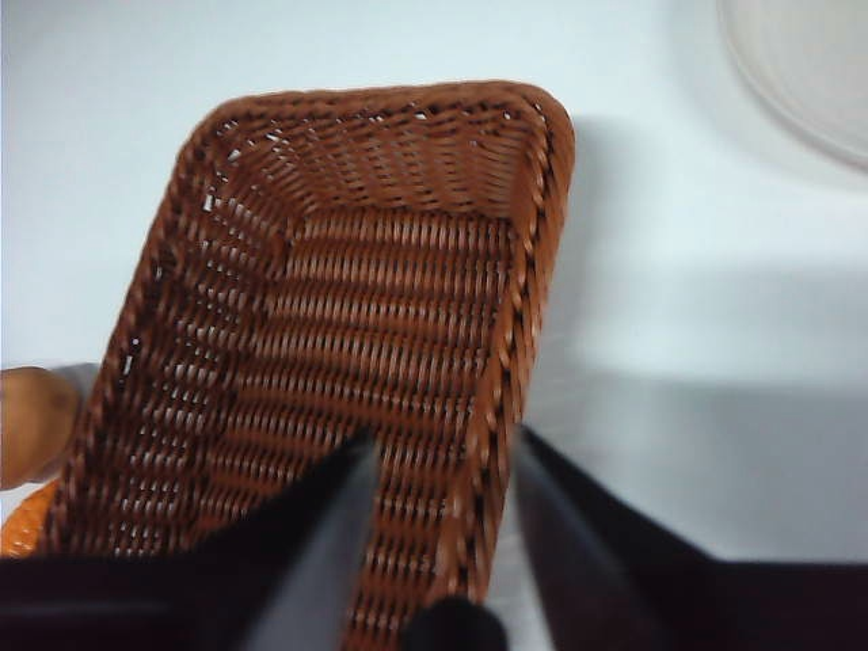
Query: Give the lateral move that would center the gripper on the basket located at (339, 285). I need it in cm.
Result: left by 5.3
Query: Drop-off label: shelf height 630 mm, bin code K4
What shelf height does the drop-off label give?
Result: The label gives a shelf height of 630 mm.
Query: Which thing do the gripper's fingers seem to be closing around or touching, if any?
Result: They're around the basket's right rim
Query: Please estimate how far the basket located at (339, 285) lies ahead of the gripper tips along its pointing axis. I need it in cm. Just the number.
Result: 18.3
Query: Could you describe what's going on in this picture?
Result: A camera looks down on an empty brown woven basket resting on a white surface, with dark, blurry gripper fingers at the bottom of the view. A rounded orange-brown object and a bit of something bright orange peek in at the left, and the curved edge of a pale, round item shows at the top right.
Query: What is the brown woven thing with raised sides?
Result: A wicker-style basket
